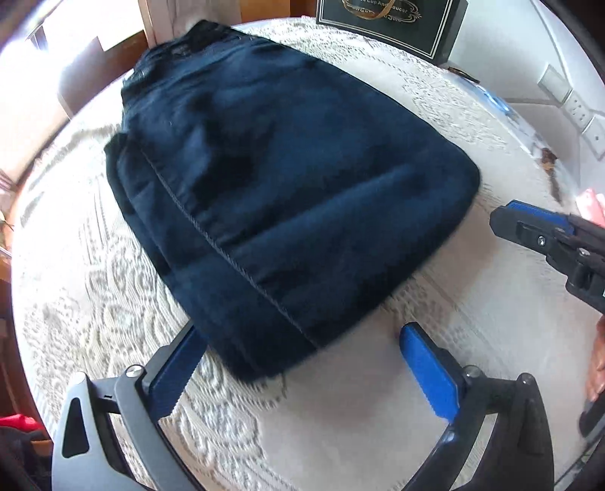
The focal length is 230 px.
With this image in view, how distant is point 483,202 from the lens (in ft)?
0.484

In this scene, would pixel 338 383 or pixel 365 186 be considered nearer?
pixel 338 383

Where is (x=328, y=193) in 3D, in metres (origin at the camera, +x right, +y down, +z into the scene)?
(0.015, -0.034, 0.129)

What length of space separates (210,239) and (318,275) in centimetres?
6.0

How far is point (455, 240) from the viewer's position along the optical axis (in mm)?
134

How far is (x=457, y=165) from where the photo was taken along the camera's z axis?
0.472 feet

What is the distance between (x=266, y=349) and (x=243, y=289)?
0.031 meters

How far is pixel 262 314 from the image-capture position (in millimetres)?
106

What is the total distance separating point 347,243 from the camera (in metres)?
0.119

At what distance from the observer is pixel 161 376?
6.3cm

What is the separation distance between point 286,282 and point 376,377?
0.225 feet

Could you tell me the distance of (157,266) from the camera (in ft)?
0.381

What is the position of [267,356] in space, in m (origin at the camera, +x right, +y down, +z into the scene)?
(-0.016, 0.048, 0.101)

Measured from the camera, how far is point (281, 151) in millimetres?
139

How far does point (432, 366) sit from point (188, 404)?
118 millimetres

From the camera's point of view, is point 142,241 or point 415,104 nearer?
point 142,241

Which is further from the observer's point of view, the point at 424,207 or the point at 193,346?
the point at 424,207

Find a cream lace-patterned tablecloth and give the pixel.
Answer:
(378,423)
